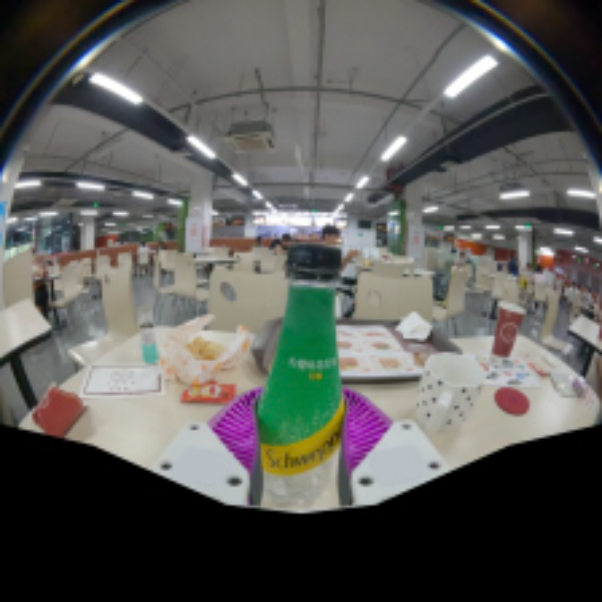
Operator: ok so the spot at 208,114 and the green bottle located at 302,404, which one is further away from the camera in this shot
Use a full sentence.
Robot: Of the spot at 208,114 and the green bottle located at 302,404, the one sitting further away is the spot at 208,114.
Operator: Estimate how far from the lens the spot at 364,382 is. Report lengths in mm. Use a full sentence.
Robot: The camera is separated from the spot at 364,382 by 361 mm.
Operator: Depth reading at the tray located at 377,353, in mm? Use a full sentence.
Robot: From the lens, the tray located at 377,353 is about 454 mm away.
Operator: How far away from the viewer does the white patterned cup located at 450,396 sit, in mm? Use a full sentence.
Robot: The depth of the white patterned cup located at 450,396 is 207 mm.
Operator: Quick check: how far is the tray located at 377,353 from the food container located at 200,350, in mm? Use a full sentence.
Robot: The 3D distance between the tray located at 377,353 and the food container located at 200,350 comes to 339 mm.
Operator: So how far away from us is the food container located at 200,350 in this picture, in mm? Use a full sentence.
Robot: In this image, the depth of the food container located at 200,350 is roughly 367 mm.
